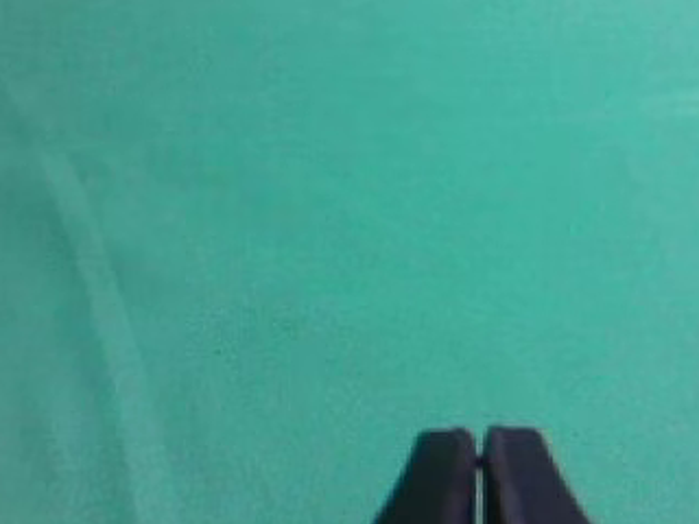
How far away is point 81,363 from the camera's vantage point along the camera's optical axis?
0.32m

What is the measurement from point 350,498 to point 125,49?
0.23 metres

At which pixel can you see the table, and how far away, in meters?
[422, 77], 0.397 meters

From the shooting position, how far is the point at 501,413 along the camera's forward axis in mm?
286

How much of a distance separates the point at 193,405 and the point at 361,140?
0.390 feet

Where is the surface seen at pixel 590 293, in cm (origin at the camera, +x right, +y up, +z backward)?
(7.1, -0.9, -31.3)

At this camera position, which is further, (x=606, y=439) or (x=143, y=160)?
(x=143, y=160)

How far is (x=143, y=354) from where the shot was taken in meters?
0.32

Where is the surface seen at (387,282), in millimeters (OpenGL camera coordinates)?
(12, -6, -325)

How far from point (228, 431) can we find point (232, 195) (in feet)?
0.32

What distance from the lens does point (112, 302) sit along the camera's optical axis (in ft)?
1.09

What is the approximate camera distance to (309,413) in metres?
0.29

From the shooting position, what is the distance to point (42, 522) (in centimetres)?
28.3

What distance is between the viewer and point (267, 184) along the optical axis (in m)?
0.36

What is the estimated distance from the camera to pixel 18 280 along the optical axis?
1.128 ft

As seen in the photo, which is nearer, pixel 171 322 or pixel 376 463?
pixel 376 463

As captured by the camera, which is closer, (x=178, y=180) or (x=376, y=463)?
(x=376, y=463)

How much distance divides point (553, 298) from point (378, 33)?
0.16m
